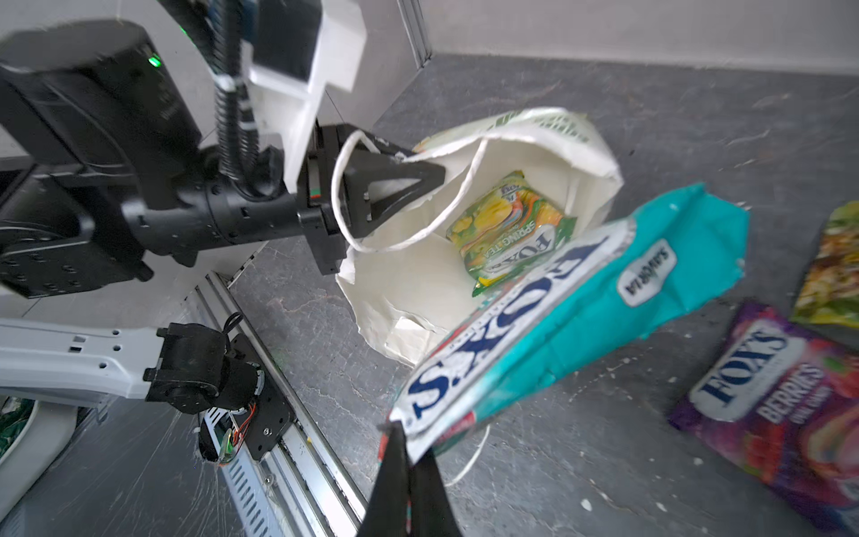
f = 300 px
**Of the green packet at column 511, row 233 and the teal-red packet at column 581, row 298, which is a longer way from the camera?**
The green packet.

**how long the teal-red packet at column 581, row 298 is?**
12.4 centimeters.

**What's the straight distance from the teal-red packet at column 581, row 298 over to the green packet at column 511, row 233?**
27.9 centimeters.

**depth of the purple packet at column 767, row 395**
23.3 centimeters.

